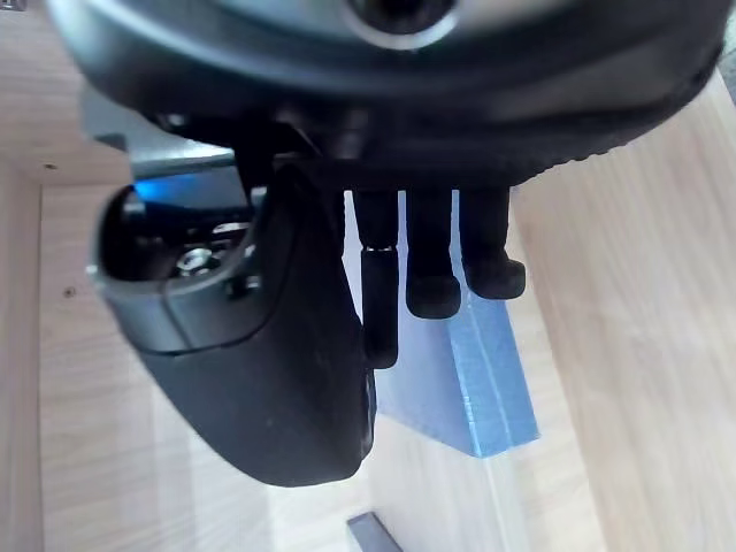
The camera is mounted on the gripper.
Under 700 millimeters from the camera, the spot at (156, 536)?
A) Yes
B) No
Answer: A)
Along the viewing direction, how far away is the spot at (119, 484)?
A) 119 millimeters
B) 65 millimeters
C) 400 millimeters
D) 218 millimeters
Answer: C)
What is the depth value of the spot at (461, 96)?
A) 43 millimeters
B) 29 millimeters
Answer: A)
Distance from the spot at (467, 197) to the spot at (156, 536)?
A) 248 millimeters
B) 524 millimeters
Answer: B)
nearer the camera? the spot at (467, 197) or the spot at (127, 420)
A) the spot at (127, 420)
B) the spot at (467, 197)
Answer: B)
